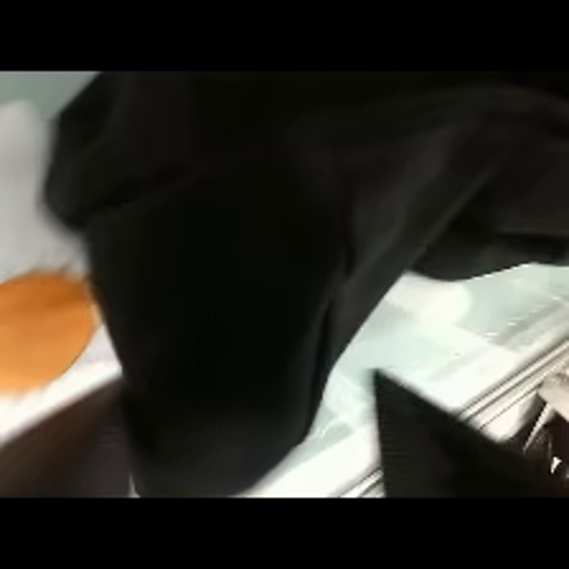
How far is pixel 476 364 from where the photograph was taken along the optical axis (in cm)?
41.0

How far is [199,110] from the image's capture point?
16.6cm

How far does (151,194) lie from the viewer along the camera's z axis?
17.0 cm

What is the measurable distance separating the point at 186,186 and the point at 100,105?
0.035 metres

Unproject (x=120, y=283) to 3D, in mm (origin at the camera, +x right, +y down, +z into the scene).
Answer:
(-41, -3, 174)

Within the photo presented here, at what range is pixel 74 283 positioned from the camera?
6.60 inches

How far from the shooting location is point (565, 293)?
46.3 cm

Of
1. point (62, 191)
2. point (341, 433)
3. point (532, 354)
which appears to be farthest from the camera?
point (532, 354)

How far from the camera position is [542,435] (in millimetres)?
584

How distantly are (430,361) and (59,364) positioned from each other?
23.8 cm

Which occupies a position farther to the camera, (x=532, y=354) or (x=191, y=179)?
(x=532, y=354)

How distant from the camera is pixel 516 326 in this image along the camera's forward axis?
1.397 ft

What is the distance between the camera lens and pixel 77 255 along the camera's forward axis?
0.539ft

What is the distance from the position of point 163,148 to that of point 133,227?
0.023 m

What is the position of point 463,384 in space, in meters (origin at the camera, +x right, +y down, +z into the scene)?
(0.134, 0.061, 0.412)

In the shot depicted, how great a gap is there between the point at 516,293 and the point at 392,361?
0.126m

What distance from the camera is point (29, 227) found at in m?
0.151

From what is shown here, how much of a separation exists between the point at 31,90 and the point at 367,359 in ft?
0.689

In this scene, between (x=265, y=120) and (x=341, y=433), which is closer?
(x=265, y=120)

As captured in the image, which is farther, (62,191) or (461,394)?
(461,394)

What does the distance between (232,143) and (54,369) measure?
0.274 ft

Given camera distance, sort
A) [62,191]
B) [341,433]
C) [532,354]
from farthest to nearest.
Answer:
[532,354], [341,433], [62,191]

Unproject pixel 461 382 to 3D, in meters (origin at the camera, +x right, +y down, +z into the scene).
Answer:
(0.131, 0.059, 0.407)
